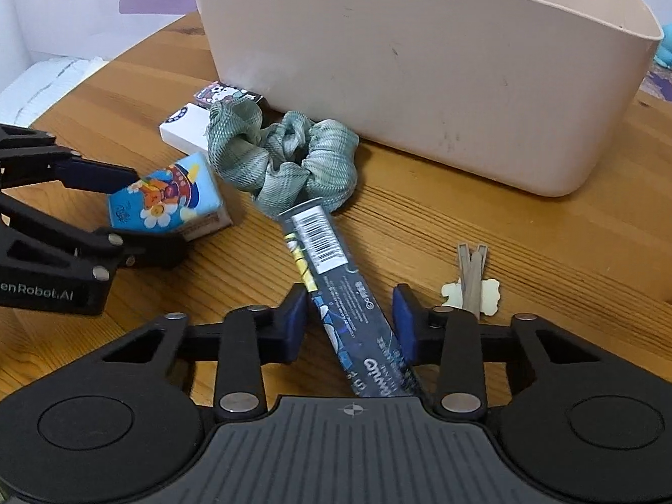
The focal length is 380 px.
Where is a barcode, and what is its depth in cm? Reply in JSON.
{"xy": [319, 240], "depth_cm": 15.3}
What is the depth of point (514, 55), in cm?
14.3
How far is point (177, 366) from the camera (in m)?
0.071
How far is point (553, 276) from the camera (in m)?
0.177
